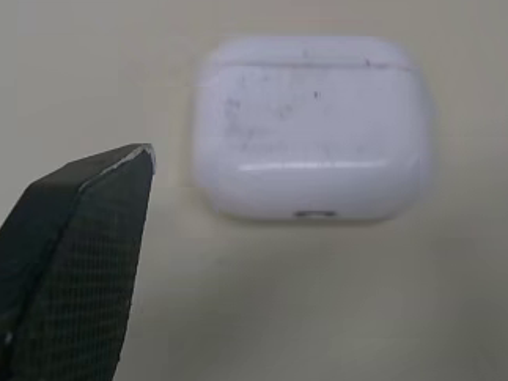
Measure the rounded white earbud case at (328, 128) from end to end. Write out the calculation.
Physical size: about 5.2 cm
Opposite edges: (194, 128), (430, 128)
Apparent size = 430 - 194 = 236 px
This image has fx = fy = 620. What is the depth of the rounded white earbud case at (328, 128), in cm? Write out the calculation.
Depth = focal length * physical size / apparent size = 620 * 5.2 / 236 = 13.7 cm
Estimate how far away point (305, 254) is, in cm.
13.3
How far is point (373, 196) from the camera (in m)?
0.131
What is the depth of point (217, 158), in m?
0.128
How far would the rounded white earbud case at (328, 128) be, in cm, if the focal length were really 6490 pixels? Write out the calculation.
Depth = focal length * physical size / apparent size = 6490 * 5.2 / 236 = 143.0 cm
